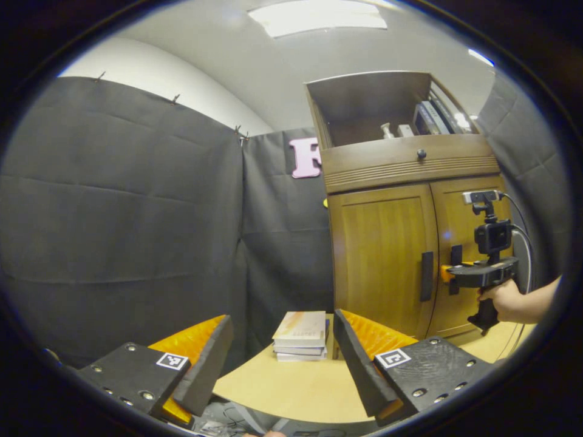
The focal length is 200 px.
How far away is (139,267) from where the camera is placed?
1.898ft

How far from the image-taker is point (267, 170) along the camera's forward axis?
51.42 inches

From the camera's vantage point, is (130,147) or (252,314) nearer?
(130,147)

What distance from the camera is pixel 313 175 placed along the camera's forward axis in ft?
4.113

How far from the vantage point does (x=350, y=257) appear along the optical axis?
19.80 inches

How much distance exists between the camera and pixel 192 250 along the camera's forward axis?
0.821 meters

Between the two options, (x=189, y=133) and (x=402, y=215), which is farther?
(x=189, y=133)

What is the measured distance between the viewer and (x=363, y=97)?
73.6cm

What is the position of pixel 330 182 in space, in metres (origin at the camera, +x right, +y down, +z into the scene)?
(0.114, -0.117, 0.547)

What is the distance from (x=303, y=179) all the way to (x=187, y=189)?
720 millimetres

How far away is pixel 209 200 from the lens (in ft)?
3.274

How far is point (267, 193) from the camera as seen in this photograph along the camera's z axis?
49.15 inches

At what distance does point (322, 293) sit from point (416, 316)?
0.704 meters

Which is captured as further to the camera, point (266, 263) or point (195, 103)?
point (195, 103)

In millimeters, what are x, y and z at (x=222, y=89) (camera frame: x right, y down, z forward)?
(-894, -1995, 1959)

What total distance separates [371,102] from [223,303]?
1394 millimetres

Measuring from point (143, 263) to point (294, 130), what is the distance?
4.678ft
